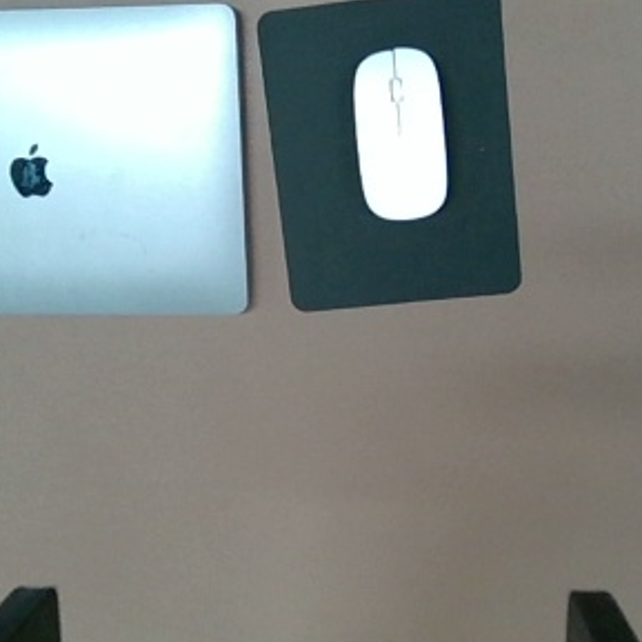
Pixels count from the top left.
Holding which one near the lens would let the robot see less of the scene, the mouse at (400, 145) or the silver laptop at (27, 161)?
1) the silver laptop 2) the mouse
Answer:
1)
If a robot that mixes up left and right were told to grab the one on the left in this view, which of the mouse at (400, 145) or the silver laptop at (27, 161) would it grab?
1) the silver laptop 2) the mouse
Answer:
2)
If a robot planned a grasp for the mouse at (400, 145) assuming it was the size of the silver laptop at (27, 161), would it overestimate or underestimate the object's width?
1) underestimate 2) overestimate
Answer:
2)
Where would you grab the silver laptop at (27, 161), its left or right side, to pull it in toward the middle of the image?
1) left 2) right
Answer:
2)
